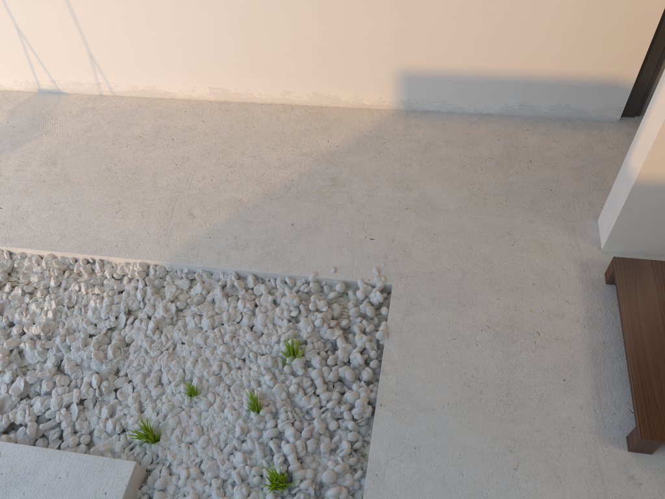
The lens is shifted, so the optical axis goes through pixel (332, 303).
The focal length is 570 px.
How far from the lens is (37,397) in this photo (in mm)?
2005

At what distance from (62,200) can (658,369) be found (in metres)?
2.47

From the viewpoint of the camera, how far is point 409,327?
207 centimetres

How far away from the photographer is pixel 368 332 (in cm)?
208

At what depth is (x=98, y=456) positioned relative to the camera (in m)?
1.79

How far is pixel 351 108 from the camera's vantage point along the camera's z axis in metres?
2.85

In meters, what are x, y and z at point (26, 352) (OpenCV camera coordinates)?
(-1.15, 0.18, 2.16)

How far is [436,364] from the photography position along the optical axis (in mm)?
1975

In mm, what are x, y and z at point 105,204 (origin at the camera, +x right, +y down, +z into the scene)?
(-1010, -442, 2551)

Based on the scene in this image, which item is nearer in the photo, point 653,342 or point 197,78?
point 653,342

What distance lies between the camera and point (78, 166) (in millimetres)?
2718

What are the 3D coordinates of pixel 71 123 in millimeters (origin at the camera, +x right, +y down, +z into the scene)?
(-1329, -920, 2923)

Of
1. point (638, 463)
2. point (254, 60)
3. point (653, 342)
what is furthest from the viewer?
point (254, 60)

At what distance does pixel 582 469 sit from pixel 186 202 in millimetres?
1867

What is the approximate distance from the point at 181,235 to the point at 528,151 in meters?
1.58

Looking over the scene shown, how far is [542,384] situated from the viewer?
191 centimetres

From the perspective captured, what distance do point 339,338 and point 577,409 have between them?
82cm

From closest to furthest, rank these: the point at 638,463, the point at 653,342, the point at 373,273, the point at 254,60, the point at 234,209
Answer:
the point at 638,463 → the point at 653,342 → the point at 373,273 → the point at 234,209 → the point at 254,60

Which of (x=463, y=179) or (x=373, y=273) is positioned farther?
(x=463, y=179)

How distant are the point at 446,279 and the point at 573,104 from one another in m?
1.16

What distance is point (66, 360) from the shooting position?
2.09m

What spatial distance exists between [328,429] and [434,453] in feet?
1.16

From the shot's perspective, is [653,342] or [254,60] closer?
[653,342]
